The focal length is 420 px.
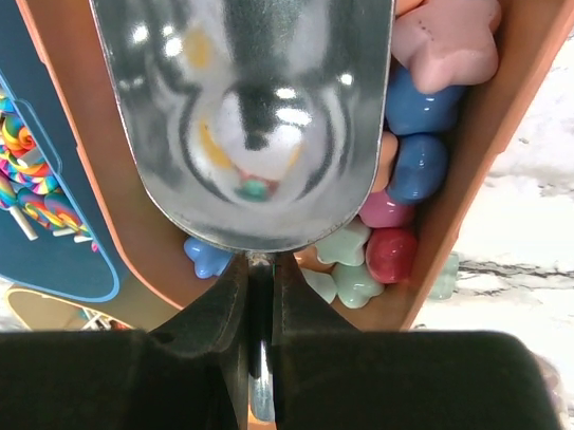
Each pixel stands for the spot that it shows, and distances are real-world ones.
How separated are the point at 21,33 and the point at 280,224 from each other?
8.0 centimetres

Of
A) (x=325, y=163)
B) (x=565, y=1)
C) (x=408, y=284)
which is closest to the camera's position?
(x=565, y=1)

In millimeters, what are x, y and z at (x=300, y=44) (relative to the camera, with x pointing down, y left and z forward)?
(-32, -3, 78)

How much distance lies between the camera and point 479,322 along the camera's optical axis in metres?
0.19

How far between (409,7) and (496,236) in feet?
0.30

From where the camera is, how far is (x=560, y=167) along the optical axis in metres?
0.12

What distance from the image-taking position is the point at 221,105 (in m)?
0.09

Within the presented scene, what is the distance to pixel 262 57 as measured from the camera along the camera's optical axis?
0.262 feet

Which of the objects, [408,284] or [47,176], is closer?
[408,284]

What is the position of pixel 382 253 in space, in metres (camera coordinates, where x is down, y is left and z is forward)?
(0.013, -0.031, 0.138)

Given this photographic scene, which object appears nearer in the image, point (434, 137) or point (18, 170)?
point (434, 137)

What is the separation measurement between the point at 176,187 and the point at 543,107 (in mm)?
99

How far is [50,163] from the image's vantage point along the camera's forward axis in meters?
0.12

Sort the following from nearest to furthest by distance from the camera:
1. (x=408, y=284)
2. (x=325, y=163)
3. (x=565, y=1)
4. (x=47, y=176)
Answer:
1. (x=565, y=1)
2. (x=325, y=163)
3. (x=408, y=284)
4. (x=47, y=176)

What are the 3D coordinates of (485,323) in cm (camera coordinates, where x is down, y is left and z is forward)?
(4.9, -8.9, 18.7)

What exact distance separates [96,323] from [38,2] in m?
0.22

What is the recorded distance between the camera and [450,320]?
0.633 ft

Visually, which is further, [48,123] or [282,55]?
[48,123]

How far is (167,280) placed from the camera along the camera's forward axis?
15.5 centimetres

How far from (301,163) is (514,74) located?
0.157ft

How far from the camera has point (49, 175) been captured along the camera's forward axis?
17.1cm

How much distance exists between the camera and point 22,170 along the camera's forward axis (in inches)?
6.09

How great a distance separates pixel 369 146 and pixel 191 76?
40 millimetres
